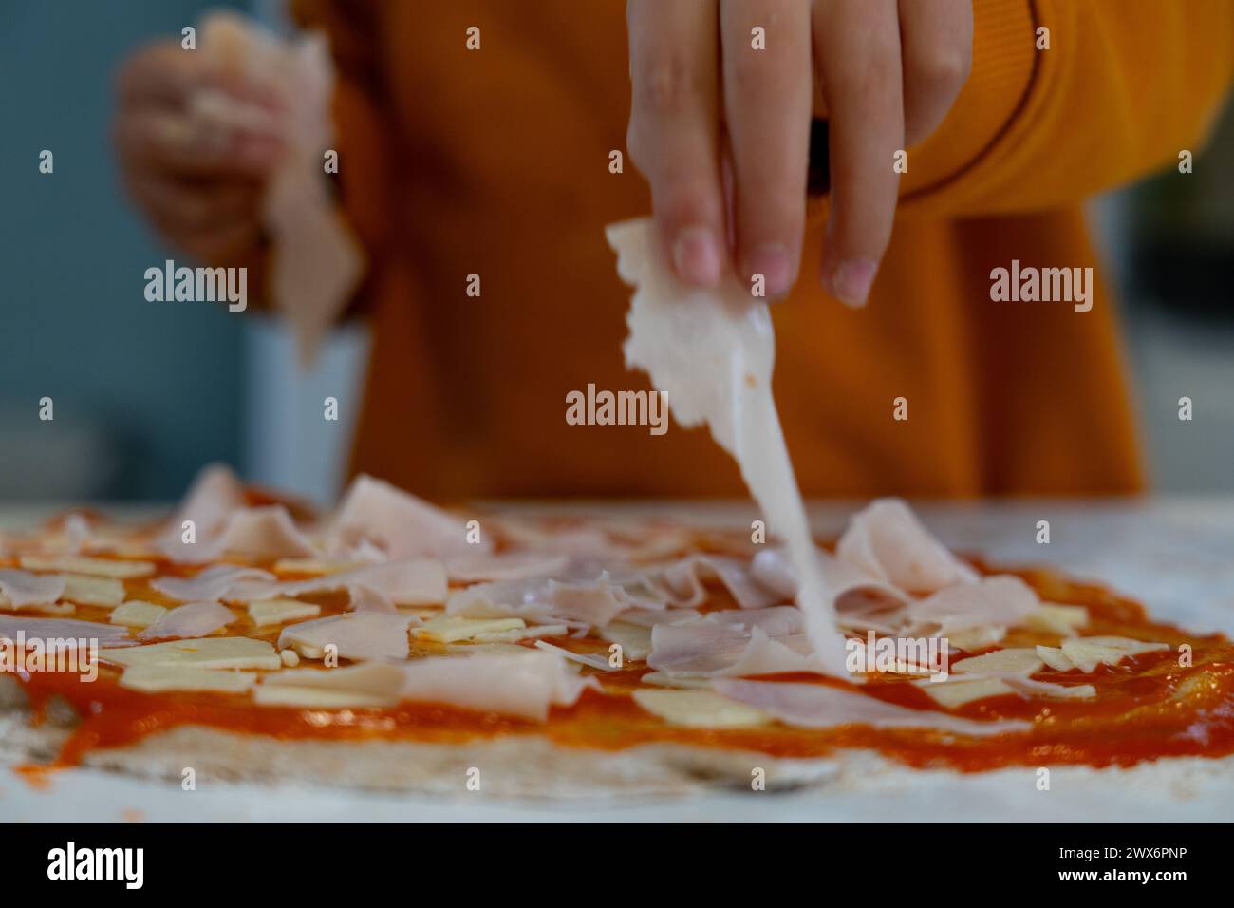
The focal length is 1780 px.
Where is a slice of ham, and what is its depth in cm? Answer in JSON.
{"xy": [724, 397], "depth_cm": 47.4}
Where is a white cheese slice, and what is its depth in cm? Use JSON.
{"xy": [200, 653], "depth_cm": 45.2}
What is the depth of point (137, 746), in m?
0.427
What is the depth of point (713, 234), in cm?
45.8
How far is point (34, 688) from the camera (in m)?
0.438
